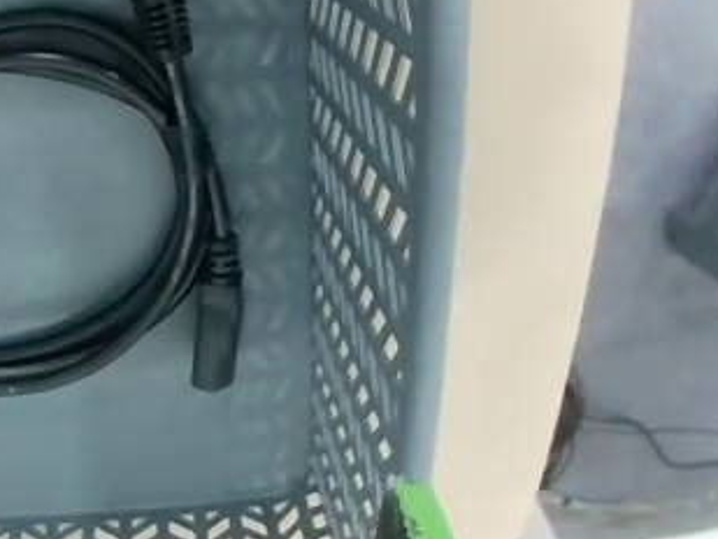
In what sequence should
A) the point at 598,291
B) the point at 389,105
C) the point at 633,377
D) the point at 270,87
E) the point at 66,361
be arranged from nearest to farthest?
the point at 389,105, the point at 270,87, the point at 66,361, the point at 598,291, the point at 633,377

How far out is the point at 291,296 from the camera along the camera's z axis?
318mm

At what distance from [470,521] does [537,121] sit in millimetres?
203

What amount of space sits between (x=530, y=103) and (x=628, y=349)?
1.314m

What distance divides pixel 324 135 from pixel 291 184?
3.6 cm

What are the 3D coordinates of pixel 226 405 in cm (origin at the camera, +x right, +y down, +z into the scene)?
(-5.3, 5.5, 33.8)

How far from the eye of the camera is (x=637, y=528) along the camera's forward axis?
5.857 ft

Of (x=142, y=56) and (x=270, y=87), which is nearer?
(x=142, y=56)

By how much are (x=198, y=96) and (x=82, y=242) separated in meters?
0.068

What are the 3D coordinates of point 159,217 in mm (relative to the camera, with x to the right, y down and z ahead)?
(-70, -18, 292)

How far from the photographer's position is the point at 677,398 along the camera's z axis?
161.0 cm

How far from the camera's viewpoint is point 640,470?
1.690 meters

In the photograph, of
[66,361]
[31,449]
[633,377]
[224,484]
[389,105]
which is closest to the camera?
[389,105]

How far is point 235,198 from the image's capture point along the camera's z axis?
0.294 meters

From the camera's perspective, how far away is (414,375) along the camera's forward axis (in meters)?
0.198

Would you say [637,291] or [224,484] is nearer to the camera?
[224,484]

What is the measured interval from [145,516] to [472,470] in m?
0.152

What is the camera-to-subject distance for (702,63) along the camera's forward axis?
1283 mm

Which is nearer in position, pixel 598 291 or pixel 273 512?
pixel 273 512

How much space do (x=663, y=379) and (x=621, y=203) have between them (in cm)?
41.1

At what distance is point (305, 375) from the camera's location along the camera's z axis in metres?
0.337

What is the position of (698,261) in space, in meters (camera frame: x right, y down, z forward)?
(0.587, -0.013, 1.382)

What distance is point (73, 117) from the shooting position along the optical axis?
0.268 metres
